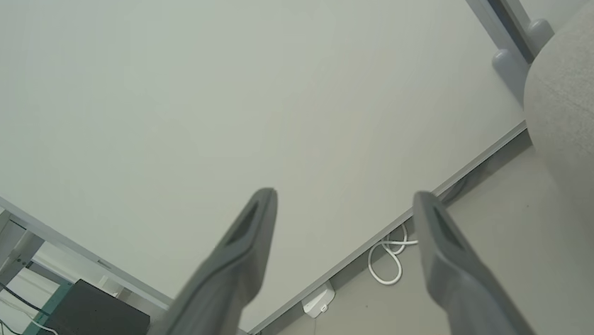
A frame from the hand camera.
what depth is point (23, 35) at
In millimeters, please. Point (23, 35) sits about 654 mm away.
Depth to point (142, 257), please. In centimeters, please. Around 88.0 cm.
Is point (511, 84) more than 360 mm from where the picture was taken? yes
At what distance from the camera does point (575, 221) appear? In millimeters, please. Roughly 526 mm.
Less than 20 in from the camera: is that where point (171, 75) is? no
